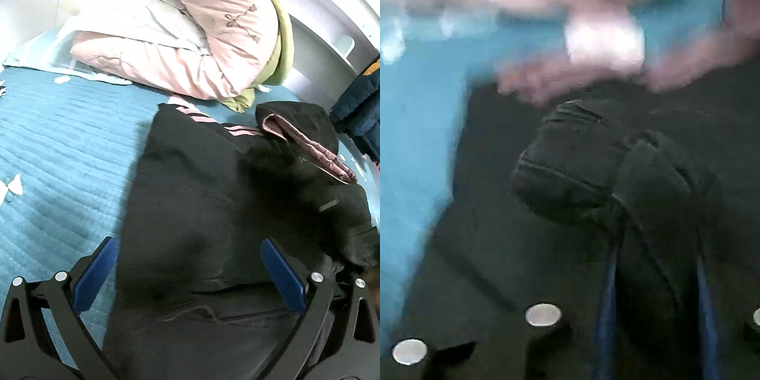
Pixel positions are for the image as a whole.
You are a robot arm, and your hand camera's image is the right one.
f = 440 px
[INFO] nearer to lens (the spot at [586, 1] / the spot at [672, 128]): The spot at [672, 128]
[INFO] camera range to the spot at [702, 49]: 30.5 cm
[INFO] viewer distance to the spot at [385, 275]: 37.9 cm
